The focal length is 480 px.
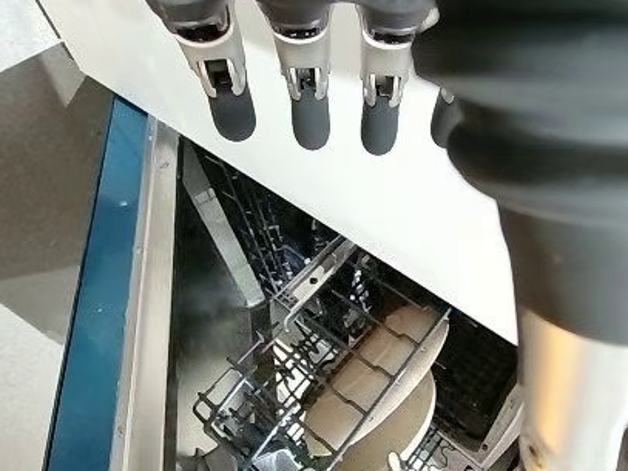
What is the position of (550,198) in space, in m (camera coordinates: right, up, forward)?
(0.028, 0.004, 0.055)

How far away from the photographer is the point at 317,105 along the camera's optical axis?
0.174m

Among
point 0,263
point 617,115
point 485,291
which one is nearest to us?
point 617,115

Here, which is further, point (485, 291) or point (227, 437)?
point (227, 437)

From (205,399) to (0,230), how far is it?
1.687 ft

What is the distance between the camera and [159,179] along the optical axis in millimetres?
519

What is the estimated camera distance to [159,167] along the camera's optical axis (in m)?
0.530

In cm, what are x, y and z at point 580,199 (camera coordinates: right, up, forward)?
(3.0, 0.4, 5.3)

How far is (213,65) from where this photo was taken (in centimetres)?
13.9

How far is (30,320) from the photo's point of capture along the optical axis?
2.847 ft

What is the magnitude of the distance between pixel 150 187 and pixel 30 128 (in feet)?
1.026

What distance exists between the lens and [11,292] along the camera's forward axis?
2.678ft

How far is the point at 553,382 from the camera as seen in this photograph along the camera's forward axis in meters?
0.074

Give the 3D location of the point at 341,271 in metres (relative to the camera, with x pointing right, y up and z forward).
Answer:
(0.026, -0.035, 0.465)

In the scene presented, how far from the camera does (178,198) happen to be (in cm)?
52.2

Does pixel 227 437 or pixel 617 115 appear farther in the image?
pixel 227 437

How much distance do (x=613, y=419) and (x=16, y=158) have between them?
0.803m

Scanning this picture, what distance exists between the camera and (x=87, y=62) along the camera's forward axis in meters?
0.592

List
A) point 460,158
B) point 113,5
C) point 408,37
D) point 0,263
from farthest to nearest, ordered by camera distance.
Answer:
point 0,263
point 113,5
point 408,37
point 460,158

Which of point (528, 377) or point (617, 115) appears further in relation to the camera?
point (528, 377)

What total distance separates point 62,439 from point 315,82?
342mm

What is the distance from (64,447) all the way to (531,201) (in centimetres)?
40.3

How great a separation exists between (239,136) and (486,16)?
0.132 metres
